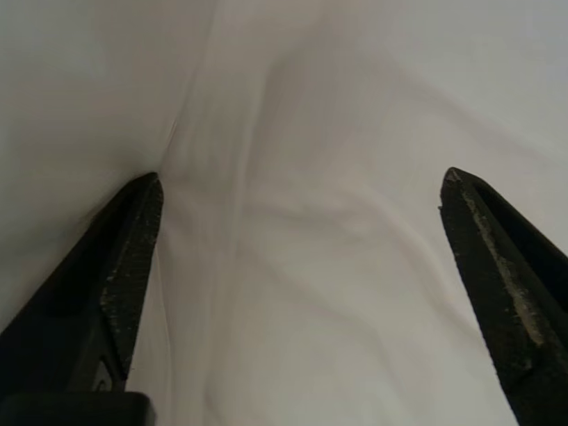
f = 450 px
distance camera the point at (448, 75)
Give it in m. Answer in a sentence.
That's 0.191 m.
depth from camera for the point at (343, 111)
Give it in m. Tell me briefly.
0.186 m.
From this vantage point, how far off is the point at (502, 184) in m? Answer in a sentence.
It's roughly 0.199 m from the lens.
How far does the point at (475, 35) lie from the point of view of this shot in m? Tell me briefly.
Approximately 0.189 m.
Depth of the point at (419, 152) from the viewer in m? Answer in a sentence.
The point at (419, 152) sits about 0.195 m away.
the depth at the point at (428, 177) in m? Tell me briefly.
0.196 m from the camera.
